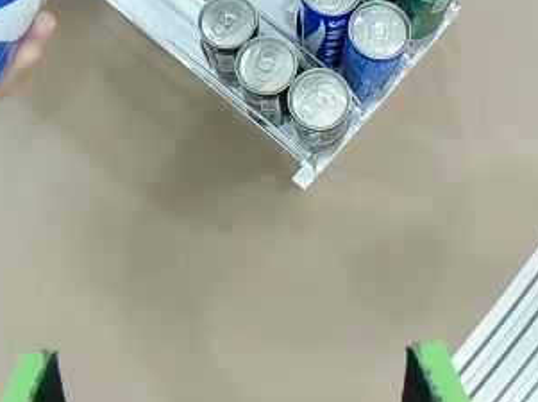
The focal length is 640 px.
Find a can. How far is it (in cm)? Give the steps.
Location: (381, 27)
Opposite edges: (349, 41), (399, 61)
Size in pixels = √((399 − 349)² + (61 − 41)²) = 54 px
Real size ≈ 4.4 cm
Depth = focal length × real size ÷ size in pixels = 640 × 4.4 ÷ 54 = 52.1 cm
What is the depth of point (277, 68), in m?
0.526
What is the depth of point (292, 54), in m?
0.526
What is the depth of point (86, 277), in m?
0.633
